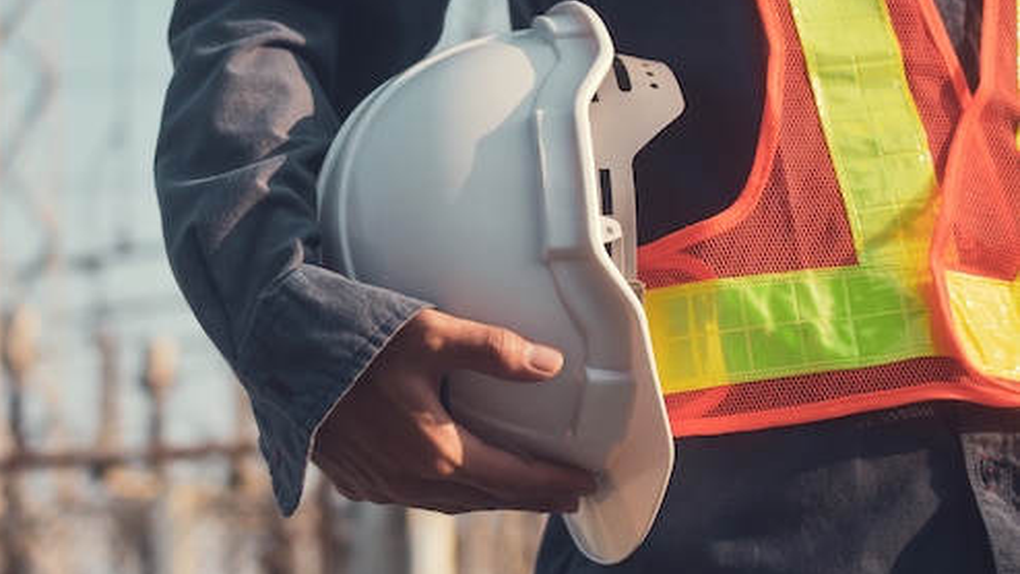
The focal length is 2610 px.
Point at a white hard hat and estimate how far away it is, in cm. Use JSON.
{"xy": [525, 242], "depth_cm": 130.0}
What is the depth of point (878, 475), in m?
1.317
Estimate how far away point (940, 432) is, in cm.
132.5
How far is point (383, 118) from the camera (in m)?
1.369
